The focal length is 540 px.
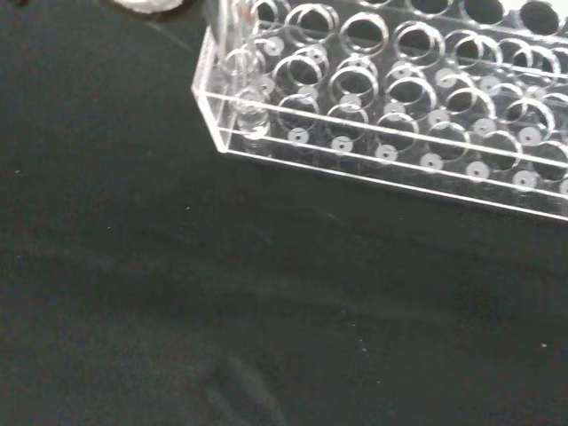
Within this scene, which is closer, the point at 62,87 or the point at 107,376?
the point at 107,376

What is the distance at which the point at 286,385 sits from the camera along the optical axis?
26.6 cm

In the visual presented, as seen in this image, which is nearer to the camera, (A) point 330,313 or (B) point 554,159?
(B) point 554,159

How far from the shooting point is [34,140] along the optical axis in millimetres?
299

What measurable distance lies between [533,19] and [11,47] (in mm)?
275

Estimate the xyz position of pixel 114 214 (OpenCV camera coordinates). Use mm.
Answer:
(-91, 0, 288)

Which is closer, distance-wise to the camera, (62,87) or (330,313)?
(330,313)

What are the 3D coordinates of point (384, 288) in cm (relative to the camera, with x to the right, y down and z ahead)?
(5.0, 3.8, 27.6)

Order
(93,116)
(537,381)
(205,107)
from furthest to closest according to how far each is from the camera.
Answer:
(93,116)
(537,381)
(205,107)

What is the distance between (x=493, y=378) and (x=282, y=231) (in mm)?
126

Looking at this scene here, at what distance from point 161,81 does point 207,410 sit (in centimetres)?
17.8

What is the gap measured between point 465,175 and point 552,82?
2.42 inches

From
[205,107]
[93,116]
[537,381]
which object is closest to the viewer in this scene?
[205,107]

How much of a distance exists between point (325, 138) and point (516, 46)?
10.0cm

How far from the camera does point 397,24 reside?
24.1 centimetres

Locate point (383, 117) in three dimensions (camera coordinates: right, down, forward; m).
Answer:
(0.046, -0.046, 0.256)

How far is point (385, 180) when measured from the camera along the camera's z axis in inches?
11.38

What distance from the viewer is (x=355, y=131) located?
0.29 meters

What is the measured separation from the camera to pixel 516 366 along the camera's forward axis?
0.27m

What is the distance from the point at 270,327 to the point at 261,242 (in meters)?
0.04

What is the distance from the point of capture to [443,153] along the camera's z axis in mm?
284

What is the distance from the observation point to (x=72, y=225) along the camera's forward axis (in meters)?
0.29

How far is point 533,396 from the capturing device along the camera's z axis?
0.862 ft
